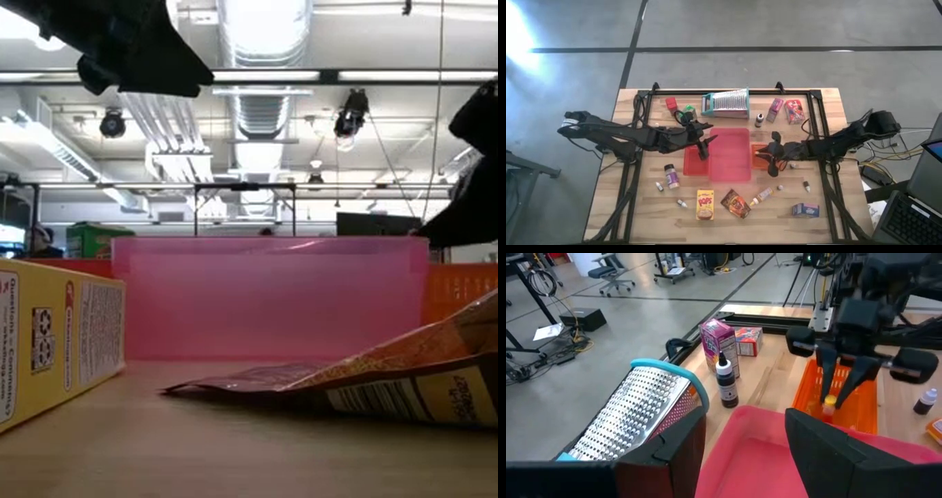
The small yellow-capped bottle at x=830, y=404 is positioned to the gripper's right.
